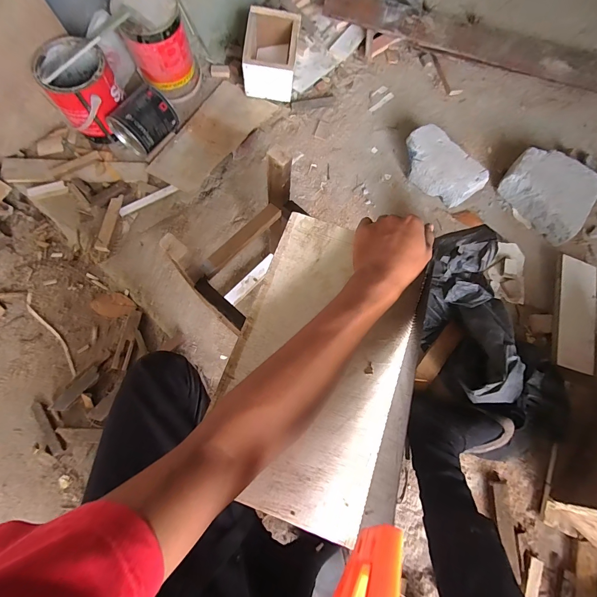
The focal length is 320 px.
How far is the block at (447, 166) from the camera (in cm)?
80.8
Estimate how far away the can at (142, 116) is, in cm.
78.4
